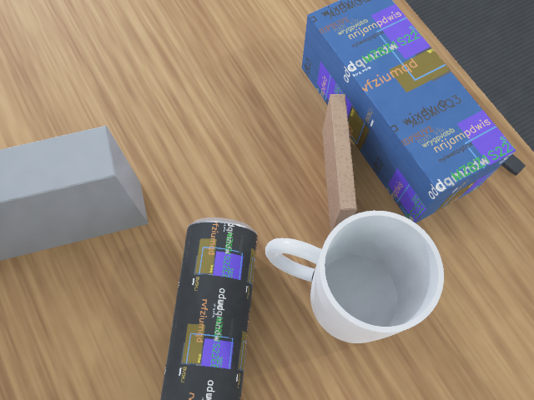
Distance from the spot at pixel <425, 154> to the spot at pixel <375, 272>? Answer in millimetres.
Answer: 99
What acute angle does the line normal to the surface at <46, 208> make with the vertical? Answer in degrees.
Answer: 90
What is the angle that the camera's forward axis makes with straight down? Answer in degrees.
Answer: 21
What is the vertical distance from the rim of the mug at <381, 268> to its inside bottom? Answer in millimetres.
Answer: 90
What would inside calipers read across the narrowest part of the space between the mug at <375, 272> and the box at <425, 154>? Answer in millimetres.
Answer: 40
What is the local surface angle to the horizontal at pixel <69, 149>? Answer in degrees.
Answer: 0
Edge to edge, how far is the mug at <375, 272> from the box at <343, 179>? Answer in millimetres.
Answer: 15
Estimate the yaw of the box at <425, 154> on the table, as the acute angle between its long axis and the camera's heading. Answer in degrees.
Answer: 30
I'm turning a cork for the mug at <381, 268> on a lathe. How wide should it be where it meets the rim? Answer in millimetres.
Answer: 67
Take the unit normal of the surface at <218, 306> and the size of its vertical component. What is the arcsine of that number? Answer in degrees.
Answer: 76
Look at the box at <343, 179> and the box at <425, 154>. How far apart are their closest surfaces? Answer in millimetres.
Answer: 7
